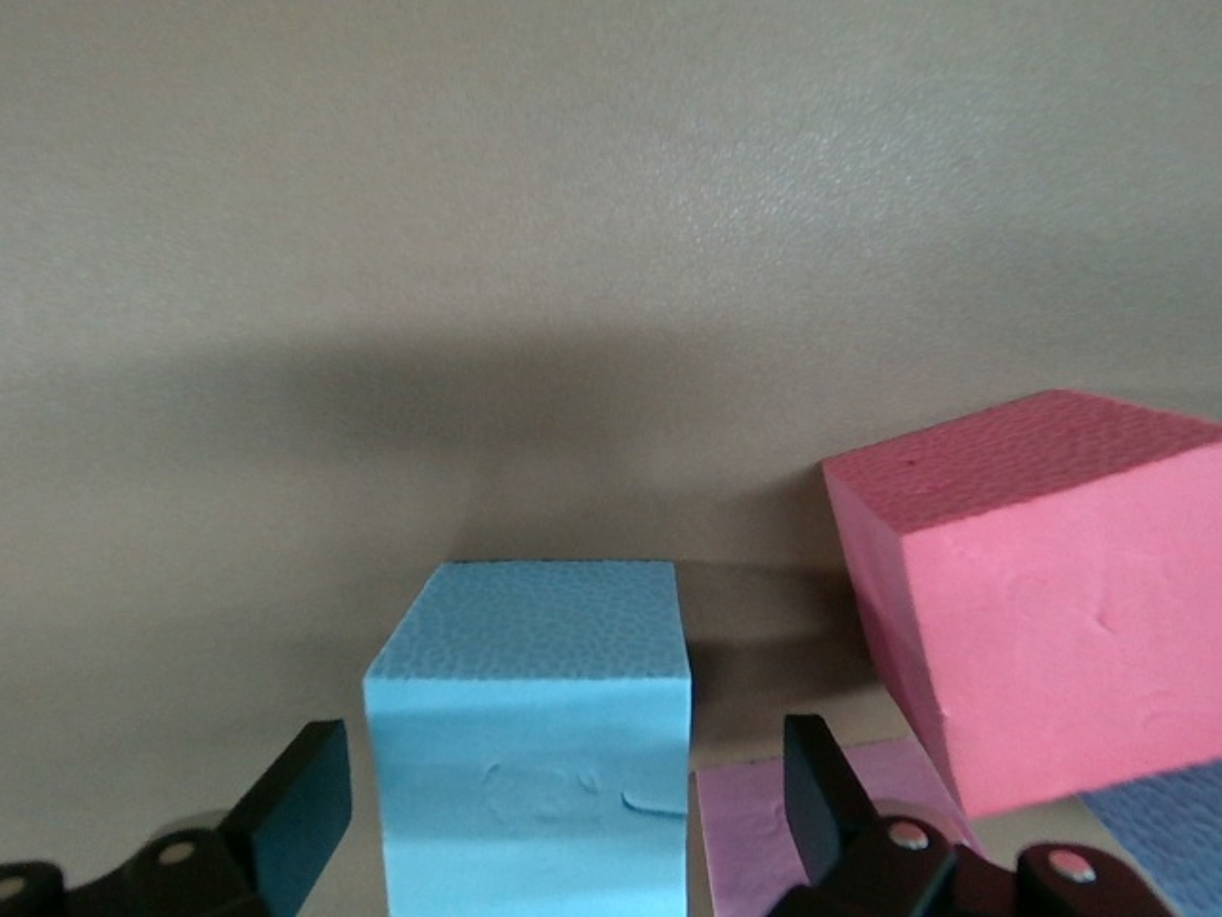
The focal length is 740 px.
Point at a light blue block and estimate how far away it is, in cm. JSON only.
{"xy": [527, 744], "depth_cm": 13.1}
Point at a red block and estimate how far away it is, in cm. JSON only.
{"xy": [1030, 593], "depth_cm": 12.5}
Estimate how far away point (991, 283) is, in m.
0.17
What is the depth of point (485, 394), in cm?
17.5
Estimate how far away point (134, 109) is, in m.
0.16
